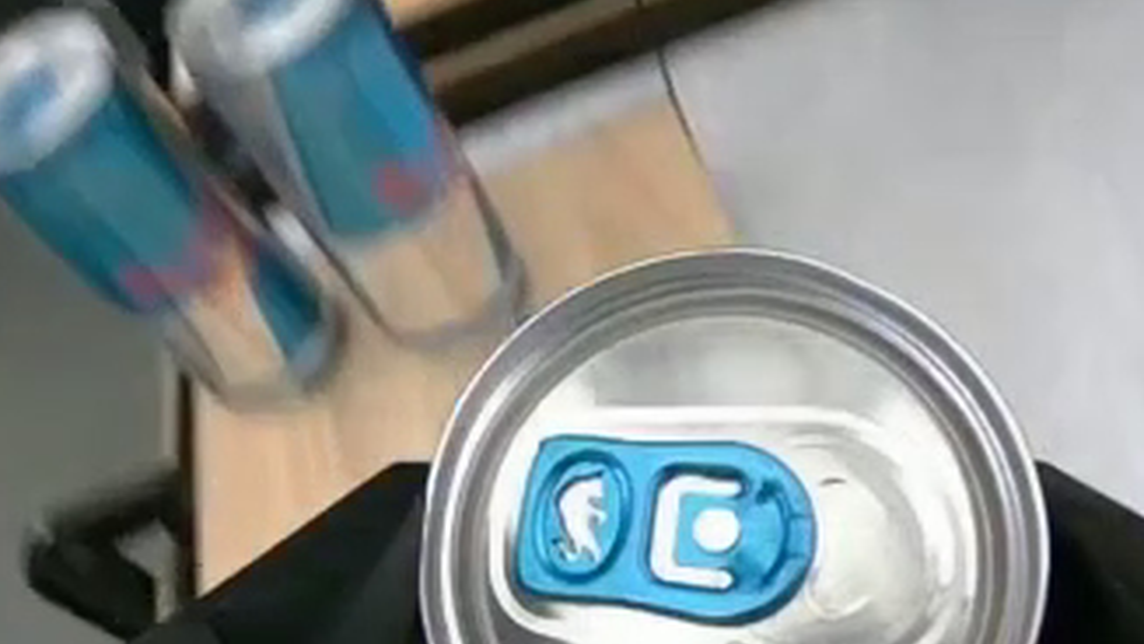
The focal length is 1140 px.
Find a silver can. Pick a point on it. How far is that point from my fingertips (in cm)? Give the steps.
Where the fingertips would meet: at (681, 510), depth: about 11.0 cm
Silver can: at (299, 61), depth: about 27.2 cm
Forward = object depth - fingertip depth = 27.2 - 11.0 = 16.2 cm
Right of the fingertips: about -7.7 cm
Down from the fingertips: about -7.9 cm
Straight-line distance = sqrt(forward^2 + right^2 + down^2) = sqrt(16.2^2 + (-7.7)^2 + (-7.9)^2) = 19.6 cm
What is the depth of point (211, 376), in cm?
35.4
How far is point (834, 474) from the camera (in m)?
0.093
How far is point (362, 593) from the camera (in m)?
0.078
